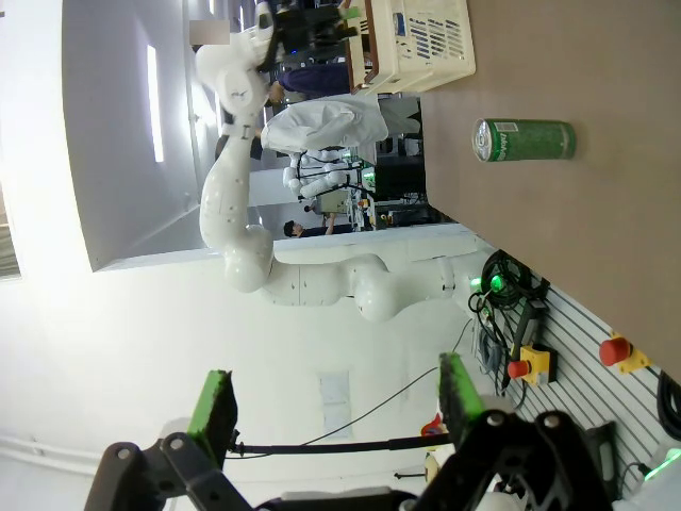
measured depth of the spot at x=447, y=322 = 82.5 in
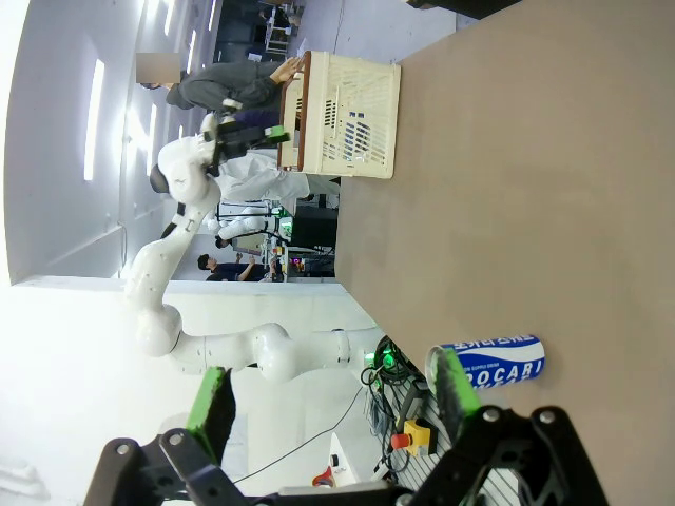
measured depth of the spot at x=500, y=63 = 17.2 in
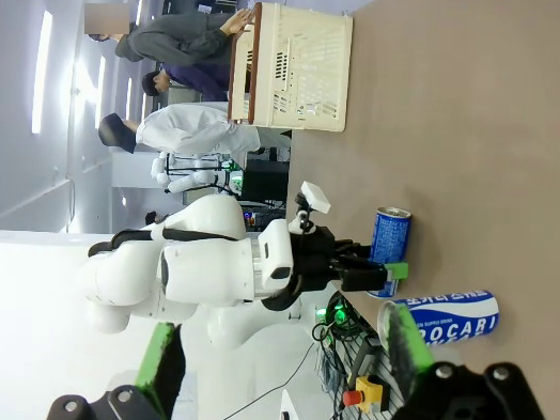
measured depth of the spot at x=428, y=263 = 20.0 in
